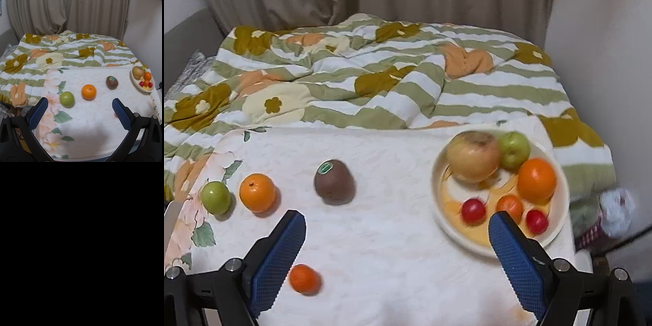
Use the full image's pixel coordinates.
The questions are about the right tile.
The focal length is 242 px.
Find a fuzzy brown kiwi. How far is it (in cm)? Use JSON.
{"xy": [334, 179], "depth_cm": 30.8}
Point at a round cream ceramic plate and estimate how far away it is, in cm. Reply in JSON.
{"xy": [444, 219], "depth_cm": 26.8}
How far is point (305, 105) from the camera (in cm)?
77.9
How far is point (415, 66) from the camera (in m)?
0.861
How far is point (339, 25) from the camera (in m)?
1.177
